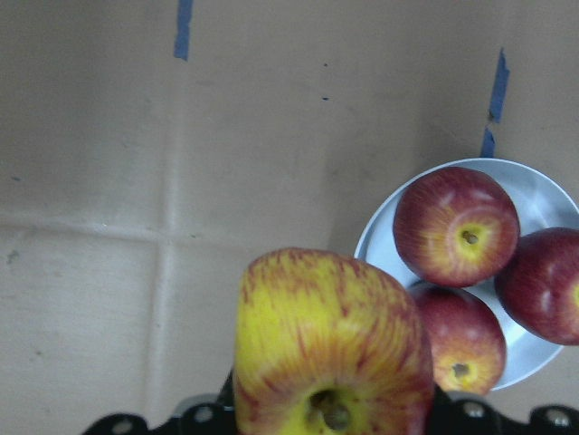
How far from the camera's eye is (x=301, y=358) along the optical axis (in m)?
0.108

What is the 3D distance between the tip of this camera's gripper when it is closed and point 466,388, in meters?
0.159

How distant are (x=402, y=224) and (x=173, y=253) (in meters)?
0.175

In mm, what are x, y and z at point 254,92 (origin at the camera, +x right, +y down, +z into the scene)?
(-27, -92, 311)

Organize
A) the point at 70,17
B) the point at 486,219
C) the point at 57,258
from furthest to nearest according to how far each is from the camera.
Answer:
the point at 57,258 > the point at 70,17 > the point at 486,219

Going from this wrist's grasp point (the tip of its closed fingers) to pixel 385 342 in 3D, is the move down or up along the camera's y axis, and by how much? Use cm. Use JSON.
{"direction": "up", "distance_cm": 2.5}

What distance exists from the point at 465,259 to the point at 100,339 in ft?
0.927

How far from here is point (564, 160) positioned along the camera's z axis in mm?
321

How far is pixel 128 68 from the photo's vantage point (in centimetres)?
30.7

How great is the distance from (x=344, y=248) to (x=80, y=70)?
23.7 cm

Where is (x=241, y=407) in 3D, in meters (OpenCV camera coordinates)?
(-0.014, 0.051, 0.113)

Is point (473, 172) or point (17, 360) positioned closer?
point (473, 172)

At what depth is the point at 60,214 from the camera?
32.3 cm

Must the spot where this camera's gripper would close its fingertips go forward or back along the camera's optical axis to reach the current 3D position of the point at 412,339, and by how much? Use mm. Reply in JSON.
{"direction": "back", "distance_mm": 45}

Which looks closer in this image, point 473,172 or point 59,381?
point 473,172

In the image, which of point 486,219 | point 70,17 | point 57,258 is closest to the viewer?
point 486,219

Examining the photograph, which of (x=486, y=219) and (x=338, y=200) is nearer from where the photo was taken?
(x=486, y=219)

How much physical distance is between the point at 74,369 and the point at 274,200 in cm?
21.5

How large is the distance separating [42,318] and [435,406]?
1.077ft

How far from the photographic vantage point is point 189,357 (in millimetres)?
343

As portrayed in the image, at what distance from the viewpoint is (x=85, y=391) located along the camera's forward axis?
34.6 cm

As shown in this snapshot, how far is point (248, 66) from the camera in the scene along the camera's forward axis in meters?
0.308

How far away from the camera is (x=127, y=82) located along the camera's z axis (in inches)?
12.13

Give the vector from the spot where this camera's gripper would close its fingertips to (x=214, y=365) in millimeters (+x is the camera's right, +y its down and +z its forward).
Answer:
(-74, 63, 184)

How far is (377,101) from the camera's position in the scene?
31.3 centimetres

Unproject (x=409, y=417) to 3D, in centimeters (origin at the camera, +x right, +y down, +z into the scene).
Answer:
(3.2, 5.4, 11.3)

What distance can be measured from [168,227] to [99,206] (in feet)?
0.181
